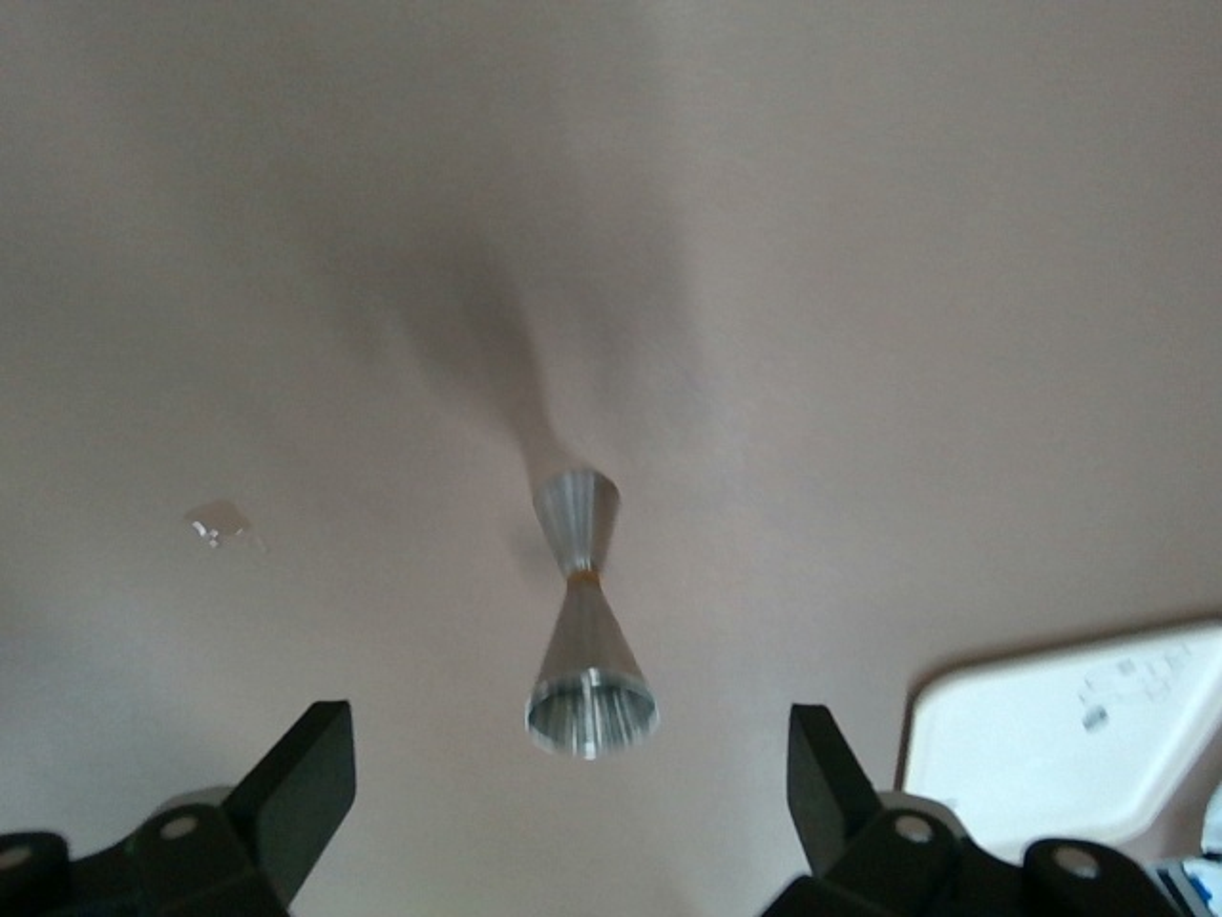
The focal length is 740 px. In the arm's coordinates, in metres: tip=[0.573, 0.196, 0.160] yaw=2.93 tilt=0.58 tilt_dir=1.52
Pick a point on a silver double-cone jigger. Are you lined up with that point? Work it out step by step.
Silver double-cone jigger: pixel (592, 705)
Spot straight below the gripper: (545, 364)
Offset right in the image ≈ 0.007 m
Offset up in the image ≈ -0.081 m
Image right, in the arm's axes = (cos(yaw), sin(yaw)) = (cos(2.93), sin(2.93)) = (-0.978, 0.210)
Image up, in the arm's axes = (-sin(yaw), cos(yaw)) = (-0.210, -0.978)
Move = offset right × image right + offset up × image up = 0.007 × (-0.978, 0.210) + (-0.081) × (-0.210, -0.978) = (0.010, 0.081) m
Goal = tip + move = (0.573, 0.196) + (0.010, 0.081) = (0.583, 0.277) m
Distance to move = √(0.010² + 0.081²) = 0.082 m
Lined up (within 0.02 m)? 0.082 ≥ 0.02, so no
